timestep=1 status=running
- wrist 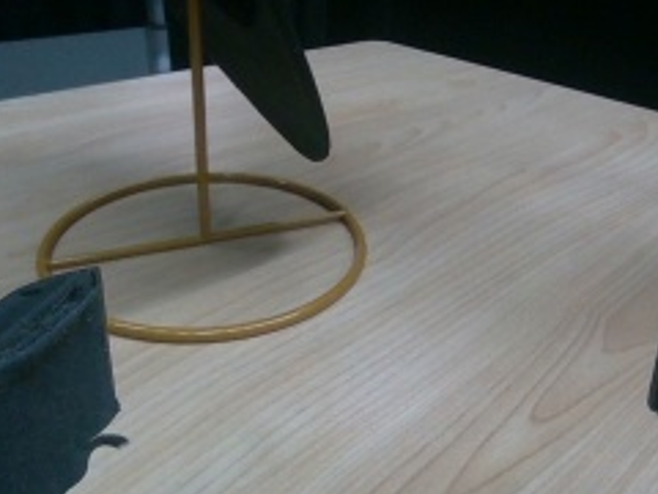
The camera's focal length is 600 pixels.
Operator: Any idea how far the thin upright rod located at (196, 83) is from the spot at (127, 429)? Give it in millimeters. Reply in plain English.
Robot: 143 millimeters
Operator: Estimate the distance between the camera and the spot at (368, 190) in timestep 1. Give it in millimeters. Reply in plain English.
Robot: Close to 369 millimeters.
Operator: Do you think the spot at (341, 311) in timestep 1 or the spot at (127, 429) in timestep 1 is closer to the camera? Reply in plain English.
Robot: Going with the spot at (127, 429) in timestep 1.
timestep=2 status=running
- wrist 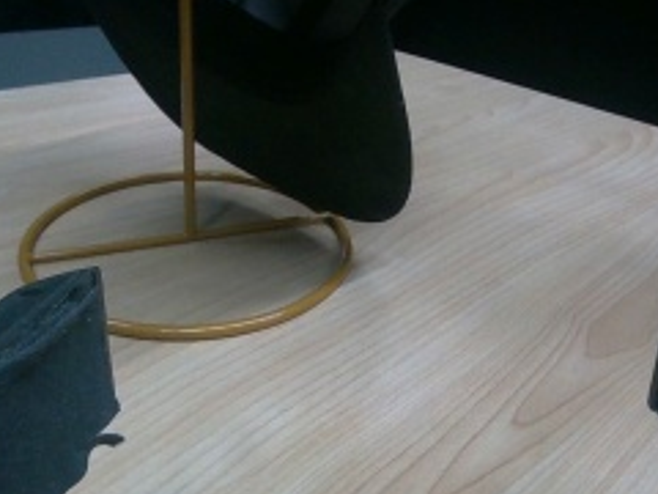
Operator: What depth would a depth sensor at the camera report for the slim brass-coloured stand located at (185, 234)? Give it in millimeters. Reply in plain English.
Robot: About 298 millimeters from the camera.
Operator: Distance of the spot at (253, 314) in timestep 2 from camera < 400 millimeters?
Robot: yes
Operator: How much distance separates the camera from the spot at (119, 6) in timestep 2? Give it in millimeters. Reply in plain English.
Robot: That's 259 millimeters.
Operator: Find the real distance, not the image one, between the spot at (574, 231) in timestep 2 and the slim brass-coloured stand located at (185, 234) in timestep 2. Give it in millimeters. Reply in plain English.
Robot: Best guess: 220 millimeters.
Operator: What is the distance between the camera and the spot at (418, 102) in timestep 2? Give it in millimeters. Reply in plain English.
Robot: The depth is 550 millimeters.
